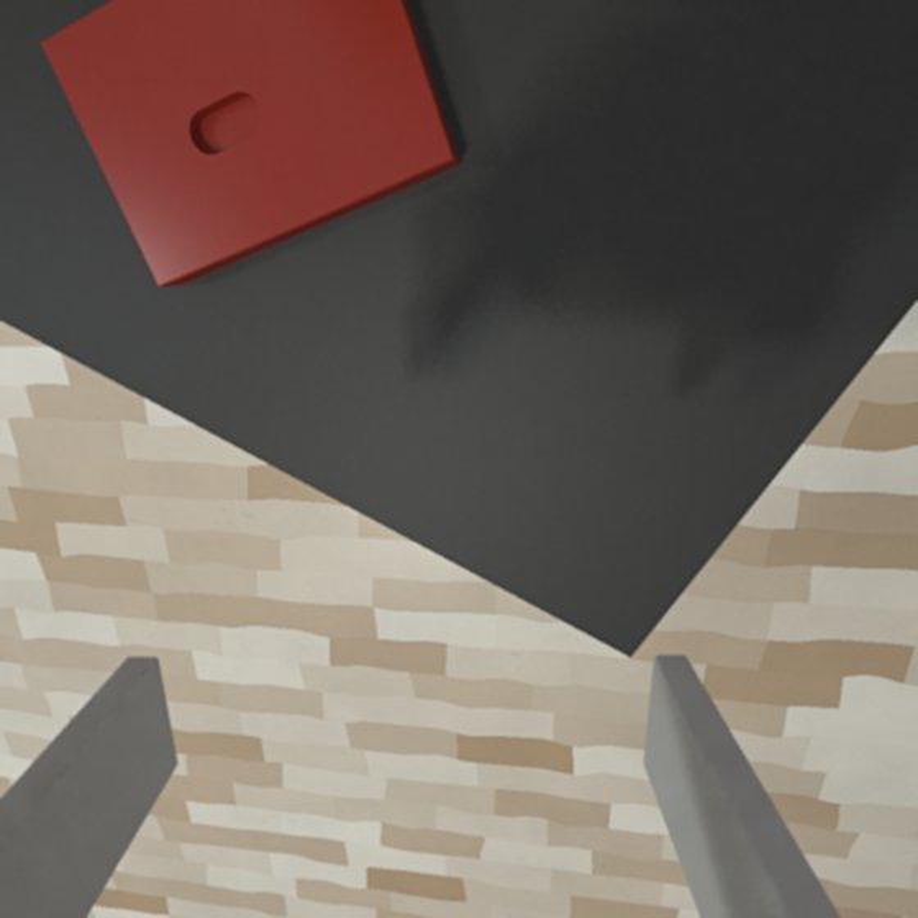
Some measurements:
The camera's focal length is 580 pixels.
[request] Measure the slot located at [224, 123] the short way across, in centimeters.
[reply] 1 cm
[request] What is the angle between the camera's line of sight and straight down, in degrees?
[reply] 21 degrees
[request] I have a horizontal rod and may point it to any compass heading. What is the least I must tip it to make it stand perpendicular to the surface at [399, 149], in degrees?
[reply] 90 degrees
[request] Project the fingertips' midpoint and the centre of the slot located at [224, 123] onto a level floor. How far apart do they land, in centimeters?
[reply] 13 cm
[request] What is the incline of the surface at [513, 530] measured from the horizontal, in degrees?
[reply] 0 degrees
